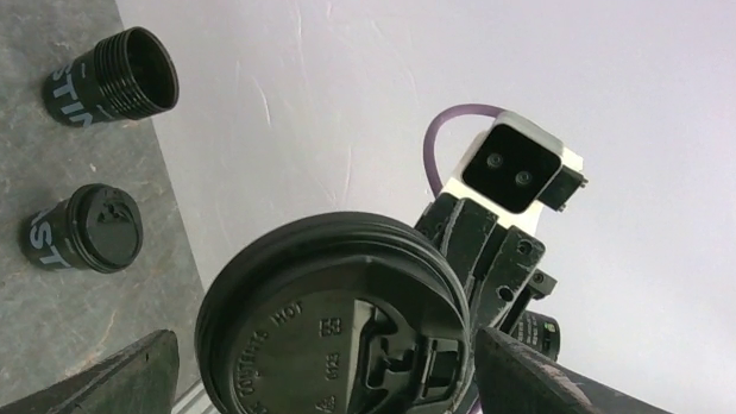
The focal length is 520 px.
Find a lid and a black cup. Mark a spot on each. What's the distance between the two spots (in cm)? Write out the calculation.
Lid: pixel (106, 212), depth ≈ 50.5 cm
Black cup: pixel (117, 85), depth ≈ 53.1 cm
Offset in the image plane ≈ 13.5 cm
Depth offset = 53.1 − 50.5 = 2.6 cm
Total distance = √(offset in the image plane² + depth offset²) = √(13.5² + 2.6²) = 13.7 cm
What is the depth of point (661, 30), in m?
0.572
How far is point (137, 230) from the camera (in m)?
0.541
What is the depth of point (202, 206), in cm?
82.0
